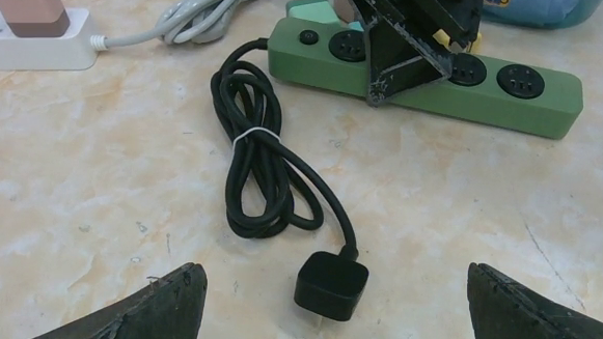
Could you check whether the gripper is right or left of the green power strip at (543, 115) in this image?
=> Left
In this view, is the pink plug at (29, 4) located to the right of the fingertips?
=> No
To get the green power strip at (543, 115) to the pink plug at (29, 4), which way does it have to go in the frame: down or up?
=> Up
